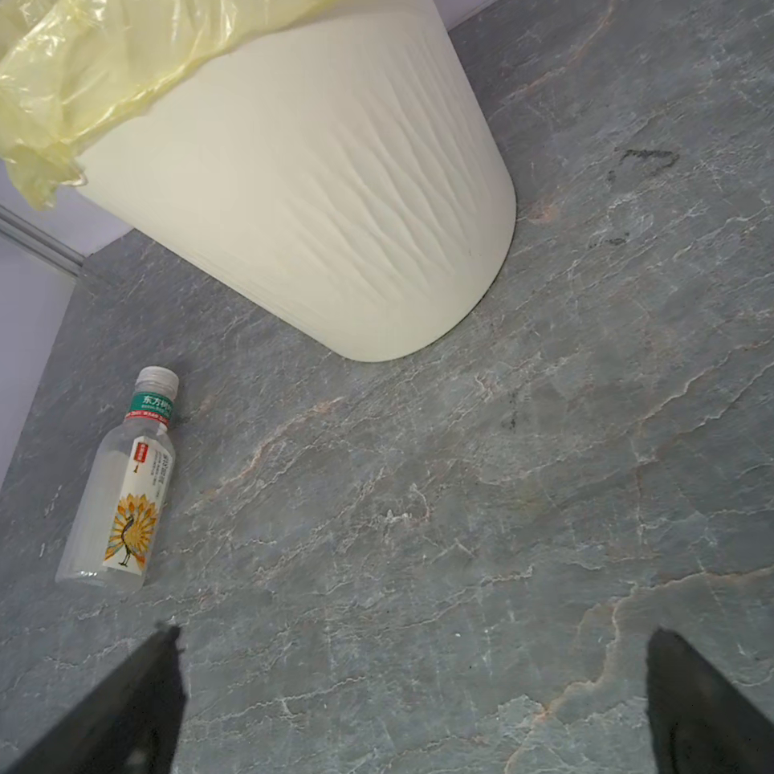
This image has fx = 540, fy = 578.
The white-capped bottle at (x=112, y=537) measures 73 millimetres across.
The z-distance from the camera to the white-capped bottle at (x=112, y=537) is 468 millimetres.
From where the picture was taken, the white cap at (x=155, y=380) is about 566 millimetres away.
